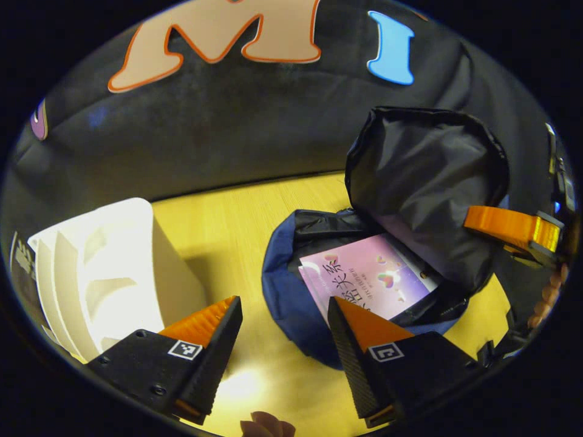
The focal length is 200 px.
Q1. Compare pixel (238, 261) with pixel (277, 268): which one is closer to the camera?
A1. pixel (277, 268)

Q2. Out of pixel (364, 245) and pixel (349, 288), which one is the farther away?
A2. pixel (364, 245)

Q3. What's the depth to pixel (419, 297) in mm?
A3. 234mm

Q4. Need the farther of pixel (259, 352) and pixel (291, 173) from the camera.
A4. pixel (291, 173)

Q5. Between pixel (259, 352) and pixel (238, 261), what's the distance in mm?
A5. 180mm

